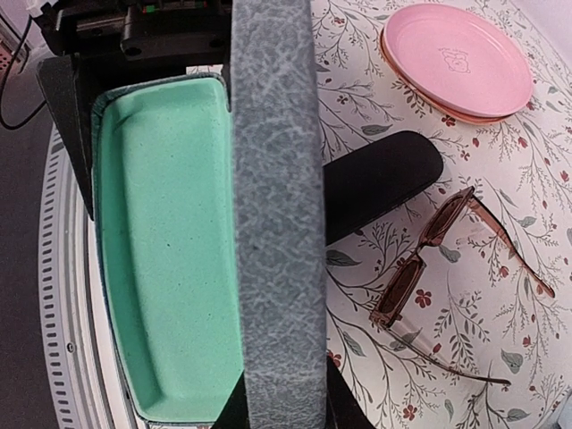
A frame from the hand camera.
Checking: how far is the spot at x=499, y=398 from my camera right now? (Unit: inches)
8.0 inches
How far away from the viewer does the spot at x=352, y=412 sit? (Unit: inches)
2.4 inches
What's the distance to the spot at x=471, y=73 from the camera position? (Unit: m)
0.301 metres
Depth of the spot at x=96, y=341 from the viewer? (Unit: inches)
10.0 inches
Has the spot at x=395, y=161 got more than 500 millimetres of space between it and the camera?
no
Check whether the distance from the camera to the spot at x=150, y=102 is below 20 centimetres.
yes
